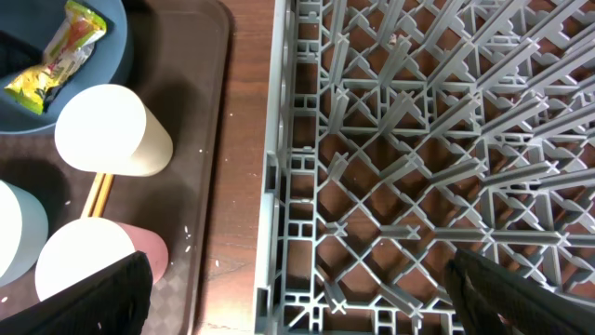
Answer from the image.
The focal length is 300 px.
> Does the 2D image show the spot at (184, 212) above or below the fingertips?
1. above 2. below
1
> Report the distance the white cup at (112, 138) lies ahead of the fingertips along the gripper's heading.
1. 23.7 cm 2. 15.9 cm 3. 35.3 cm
2
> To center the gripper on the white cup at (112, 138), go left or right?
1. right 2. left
2
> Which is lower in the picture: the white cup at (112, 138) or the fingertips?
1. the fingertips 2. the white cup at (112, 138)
1
